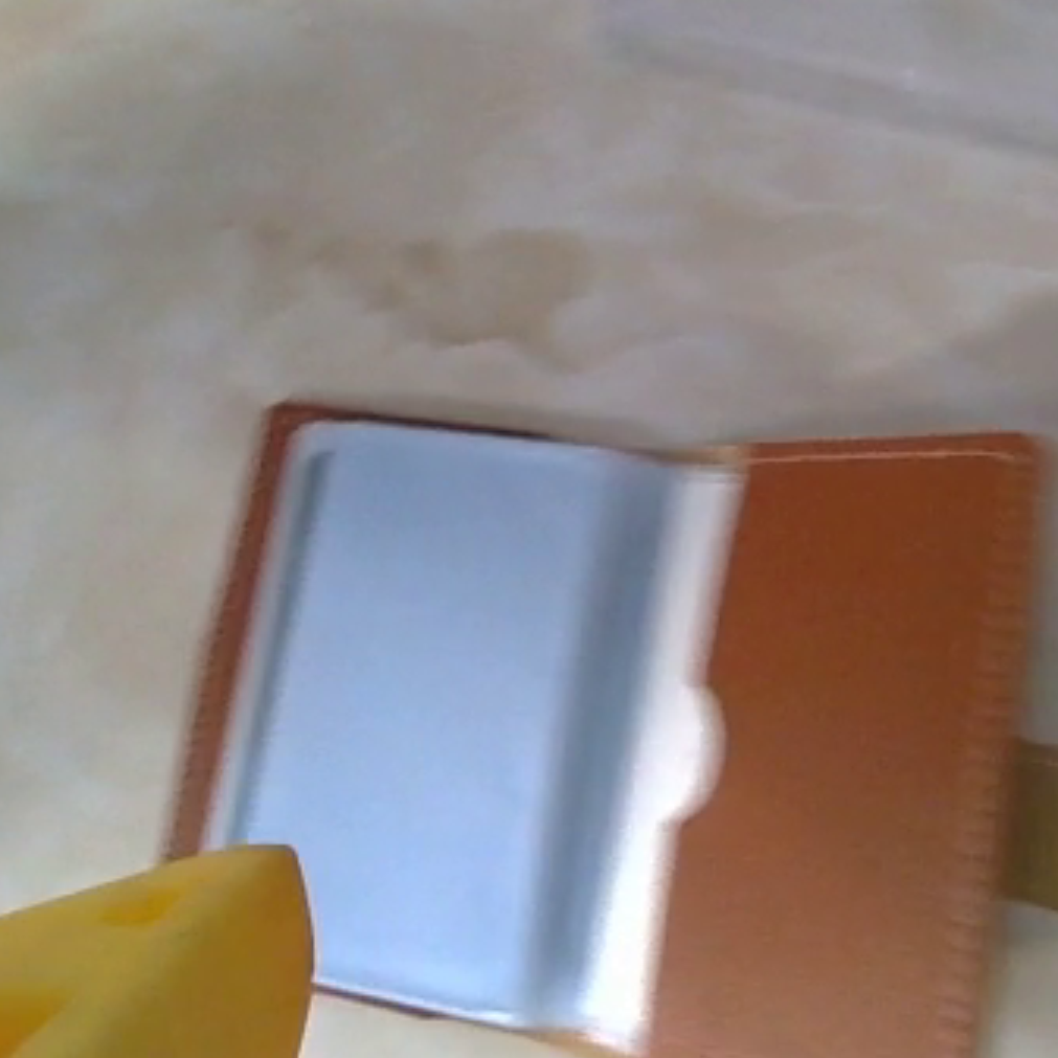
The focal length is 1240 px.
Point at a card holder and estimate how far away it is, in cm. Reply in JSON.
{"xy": [842, 745], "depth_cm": 17.8}
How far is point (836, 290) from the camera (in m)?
0.230
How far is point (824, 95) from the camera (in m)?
0.240
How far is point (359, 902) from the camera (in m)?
0.209
